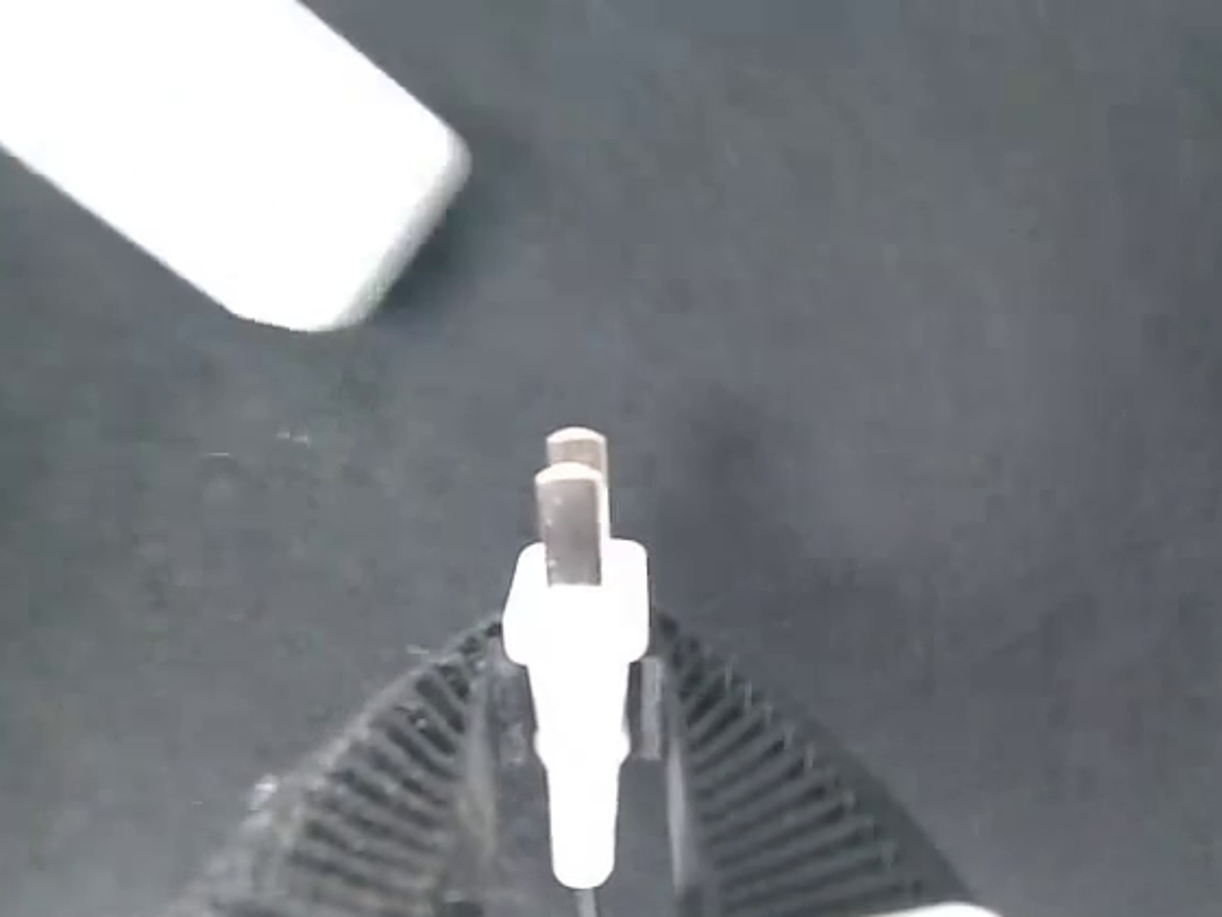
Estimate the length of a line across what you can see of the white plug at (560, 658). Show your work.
Real size: about 1.5 cm
Edge pixels: (512, 658), (639, 658)
Size in pixels = 639 - 512 = 127 px
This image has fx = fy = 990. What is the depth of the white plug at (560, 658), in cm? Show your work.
Depth = focal length * real size / size in pixels = 990 * 1.5 / 127 = 11.7 cm
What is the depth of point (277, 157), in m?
0.11
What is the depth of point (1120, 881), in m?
0.17
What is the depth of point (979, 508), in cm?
14.8
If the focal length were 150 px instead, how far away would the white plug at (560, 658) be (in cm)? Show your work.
Depth = focal length * real size / size in pixels = 150 * 1.5 / 127 = 1.8 cm
